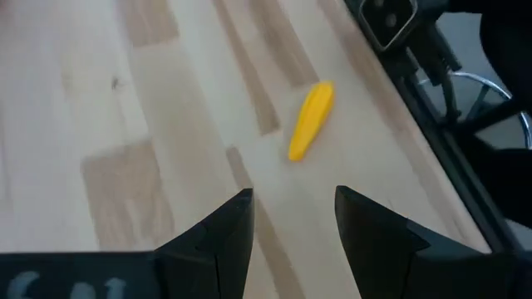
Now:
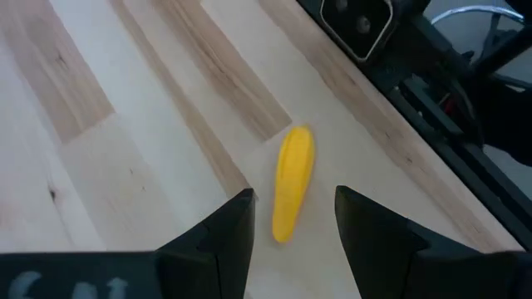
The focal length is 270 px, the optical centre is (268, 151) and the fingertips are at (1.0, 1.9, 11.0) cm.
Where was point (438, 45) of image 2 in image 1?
[442, 49]
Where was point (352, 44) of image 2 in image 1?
[378, 35]
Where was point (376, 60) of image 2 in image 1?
[392, 52]
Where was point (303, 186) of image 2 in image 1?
[320, 124]
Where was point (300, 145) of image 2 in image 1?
[323, 96]
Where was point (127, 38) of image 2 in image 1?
out of view
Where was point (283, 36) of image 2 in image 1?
[327, 25]
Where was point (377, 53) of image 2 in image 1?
[396, 44]
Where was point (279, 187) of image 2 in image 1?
[302, 119]
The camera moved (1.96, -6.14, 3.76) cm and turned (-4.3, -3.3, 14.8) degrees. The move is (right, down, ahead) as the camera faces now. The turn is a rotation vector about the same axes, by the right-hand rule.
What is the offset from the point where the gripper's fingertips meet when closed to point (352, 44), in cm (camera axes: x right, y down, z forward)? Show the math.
In image 1: (378, 35)
Lens distortion: small
Without the rotation = (378, 35) rotated by (4.3, 3.3, -14.8) degrees = (363, -21)
Disparity in y = -21 - 44 = -65 px
Pixels from centre = -21 - 151 = -172 px
Depth = (focal length × move down - pixels from centre × move ahead) / disparity = (270 × (-6.14) - (-172) × 3.76) / (-65) = (-1657.8 - (-646.72)) / (-65) = -1011.08 / (-65) = 15.6 cm
Right of the camera = (x - centre x) × depth / focal length = (352 - 268) × 15.6 / 270 = 4.9 cm
Down from the camera = (y - centre y) × depth / focal length = (44 - 151) × 15.6 / 270 = -6.2 cm
Offset = (right, down, depth) - fingertips = (4.9, -6.2, 15.6) - (1.0, 1.9, 11.0) = (3.9, -8.1, 4.6) cm
Would the fingertips close on that exact spot? no
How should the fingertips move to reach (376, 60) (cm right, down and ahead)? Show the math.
In image 1: (392, 52)
Lens distortion: small
Without the rotation = (392, 52) rotated by (4.3, 3.3, -14.8) degrees = (382, -7)
Disparity in y = -7 - 60 = -67 px
Pixels from centre = -7 - 151 = -158 px
Depth = (focal length × move down - pixels from centre × move ahead) / disparity = (270 × (-6.14) - (-158) × 3.76) / (-67) = (-1657.8 - (-594.08)) / (-67) = -1063.72 / (-67) = 15.9 cm
Right of the camera = (x - centre x) × depth / focal length = (376 - 268) × 15.9 / 270 = 6.4 cm
Down from the camera = (y - centre y) × depth / focal length = (60 - 151) × 15.9 / 270 = -5.4 cm
Offset = (right, down, depth) - fingertips = (6.4, -5.4, 15.9) - (1.0, 1.9, 11.0) = (5.4, -7.3, 4.9) cm
Would the fingertips close on that exact spot? no
